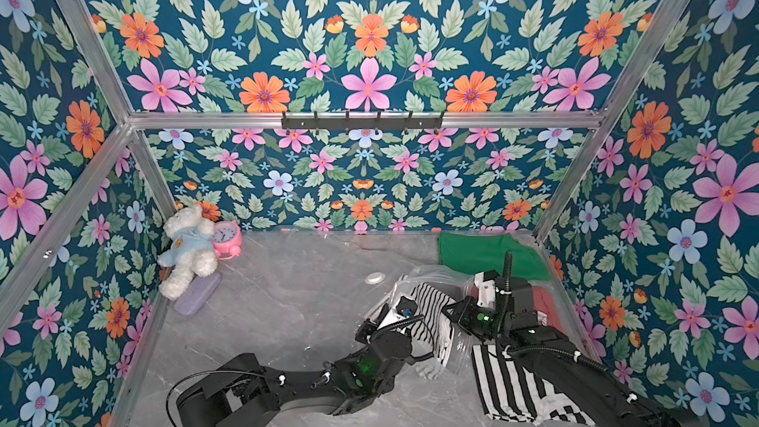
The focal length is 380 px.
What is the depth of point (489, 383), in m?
0.90
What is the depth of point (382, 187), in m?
1.13
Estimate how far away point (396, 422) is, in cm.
85.7
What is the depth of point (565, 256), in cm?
114.6
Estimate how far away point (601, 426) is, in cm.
49.3
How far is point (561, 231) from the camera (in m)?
1.17
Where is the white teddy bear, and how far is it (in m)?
(190, 251), 1.078 m
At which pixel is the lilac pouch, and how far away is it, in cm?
(200, 289), 104.5 cm
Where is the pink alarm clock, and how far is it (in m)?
(227, 236), 1.188 m
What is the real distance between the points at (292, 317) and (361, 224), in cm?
40.4
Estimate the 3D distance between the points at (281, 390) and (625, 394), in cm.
44.6
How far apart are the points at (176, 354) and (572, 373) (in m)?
0.86
